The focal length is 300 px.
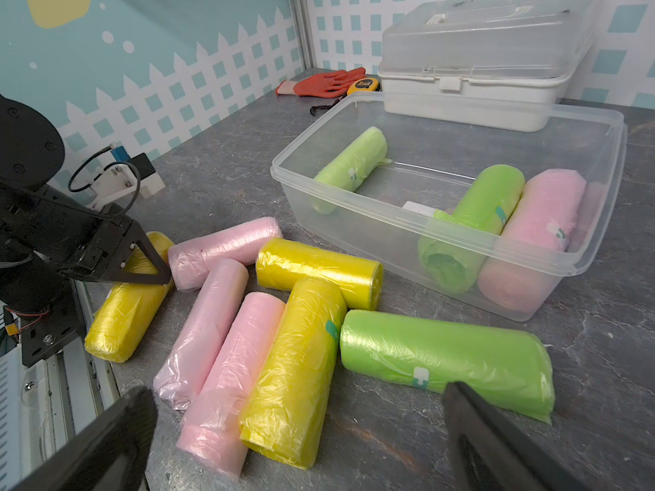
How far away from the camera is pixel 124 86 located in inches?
23.20

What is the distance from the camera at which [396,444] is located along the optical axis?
0.23 meters

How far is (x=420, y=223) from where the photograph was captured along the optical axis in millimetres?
255

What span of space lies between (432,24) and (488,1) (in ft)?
0.30

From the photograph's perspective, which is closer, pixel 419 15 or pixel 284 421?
pixel 284 421

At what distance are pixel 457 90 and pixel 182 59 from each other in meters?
0.59

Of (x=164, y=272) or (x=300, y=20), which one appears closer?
(x=164, y=272)

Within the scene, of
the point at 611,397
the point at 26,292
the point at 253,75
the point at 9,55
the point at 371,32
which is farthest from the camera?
the point at 253,75

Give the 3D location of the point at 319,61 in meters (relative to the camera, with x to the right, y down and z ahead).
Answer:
(-0.026, -0.509, 0.871)

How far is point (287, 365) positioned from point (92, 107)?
2.184 ft

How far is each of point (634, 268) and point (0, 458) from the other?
61.9 centimetres

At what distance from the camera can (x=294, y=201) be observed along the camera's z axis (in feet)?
1.20

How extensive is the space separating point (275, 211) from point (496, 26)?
0.38 meters

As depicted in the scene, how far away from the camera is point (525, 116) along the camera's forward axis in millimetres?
346

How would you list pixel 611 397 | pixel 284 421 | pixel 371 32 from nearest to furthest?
pixel 284 421 < pixel 611 397 < pixel 371 32

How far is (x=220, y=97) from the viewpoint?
75.2 centimetres

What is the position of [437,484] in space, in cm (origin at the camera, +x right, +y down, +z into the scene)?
(7.4, 15.3, 21.7)

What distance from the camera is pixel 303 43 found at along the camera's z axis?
2.781ft

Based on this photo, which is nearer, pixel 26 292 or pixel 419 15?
pixel 26 292

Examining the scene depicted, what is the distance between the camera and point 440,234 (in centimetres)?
24.6

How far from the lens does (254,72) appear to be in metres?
0.79

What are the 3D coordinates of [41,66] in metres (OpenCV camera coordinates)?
(-0.525, -0.306, 0.484)

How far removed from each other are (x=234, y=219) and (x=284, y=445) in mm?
321
